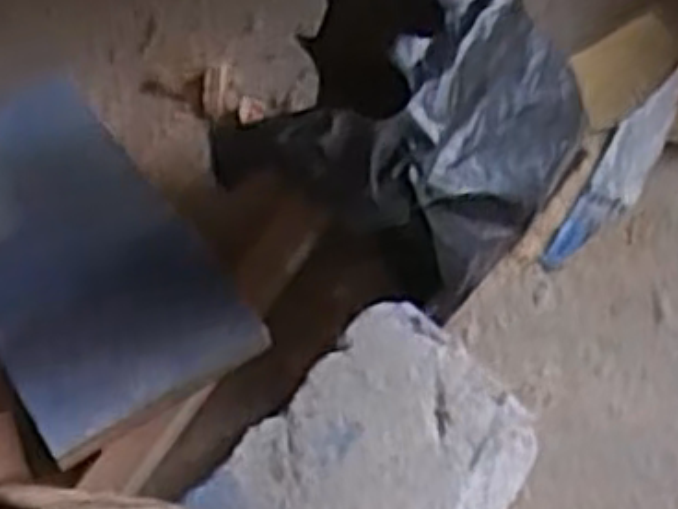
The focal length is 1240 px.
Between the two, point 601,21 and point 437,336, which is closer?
point 437,336

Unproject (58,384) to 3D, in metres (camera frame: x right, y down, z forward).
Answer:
(-0.160, 0.074, 0.707)

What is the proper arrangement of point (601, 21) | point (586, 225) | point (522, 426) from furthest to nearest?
1. point (601, 21)
2. point (586, 225)
3. point (522, 426)

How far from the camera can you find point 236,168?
2.202 ft

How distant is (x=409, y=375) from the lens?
64.5cm

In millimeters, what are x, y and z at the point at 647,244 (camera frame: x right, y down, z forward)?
(194, -6, 780)

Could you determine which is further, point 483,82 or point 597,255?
point 597,255

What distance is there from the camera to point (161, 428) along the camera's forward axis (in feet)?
2.281

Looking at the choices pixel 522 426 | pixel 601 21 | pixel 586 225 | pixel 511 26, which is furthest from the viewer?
pixel 601 21

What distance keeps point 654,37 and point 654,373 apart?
275mm

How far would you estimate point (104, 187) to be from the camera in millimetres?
804

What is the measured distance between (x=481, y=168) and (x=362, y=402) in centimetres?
14.8

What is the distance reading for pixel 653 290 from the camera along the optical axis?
0.759 meters

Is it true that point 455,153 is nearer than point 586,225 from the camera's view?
Yes

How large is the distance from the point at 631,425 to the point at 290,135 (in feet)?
0.844

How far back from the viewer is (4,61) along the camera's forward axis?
3.059ft

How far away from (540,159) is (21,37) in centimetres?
42.7

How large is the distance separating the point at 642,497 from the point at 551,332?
0.115 metres

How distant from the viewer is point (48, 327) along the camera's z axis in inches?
29.25

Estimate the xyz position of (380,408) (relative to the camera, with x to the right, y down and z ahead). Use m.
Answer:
(0.021, 0.079, 0.634)

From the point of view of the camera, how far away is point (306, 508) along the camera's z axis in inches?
24.00

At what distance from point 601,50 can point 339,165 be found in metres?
0.319

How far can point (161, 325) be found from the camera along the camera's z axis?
73.9 centimetres
